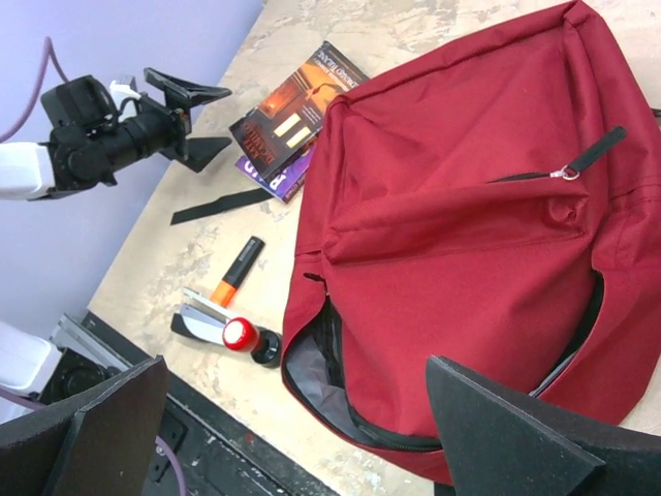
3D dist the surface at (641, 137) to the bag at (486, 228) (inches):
5.3
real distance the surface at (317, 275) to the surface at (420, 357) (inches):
6.3
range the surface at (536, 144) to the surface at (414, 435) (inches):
9.6
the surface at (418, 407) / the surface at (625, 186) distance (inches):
9.4
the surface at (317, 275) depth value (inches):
17.9
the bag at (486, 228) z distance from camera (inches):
14.8
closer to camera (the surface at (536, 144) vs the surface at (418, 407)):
surface at (418, 407)
